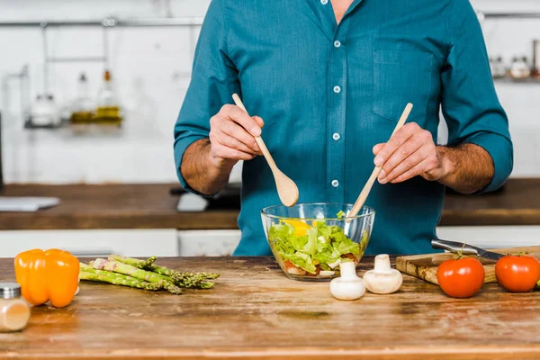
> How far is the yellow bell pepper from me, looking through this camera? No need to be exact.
Roughly 6 ft.
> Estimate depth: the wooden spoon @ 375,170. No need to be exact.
Close to 6 ft.
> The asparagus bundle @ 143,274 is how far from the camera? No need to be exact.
6 ft.
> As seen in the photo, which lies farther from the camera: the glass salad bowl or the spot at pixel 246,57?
The spot at pixel 246,57 is the farther one.
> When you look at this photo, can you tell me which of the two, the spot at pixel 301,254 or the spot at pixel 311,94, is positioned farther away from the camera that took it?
I'd go with the spot at pixel 311,94.
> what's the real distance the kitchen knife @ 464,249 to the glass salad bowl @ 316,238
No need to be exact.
~1 ft
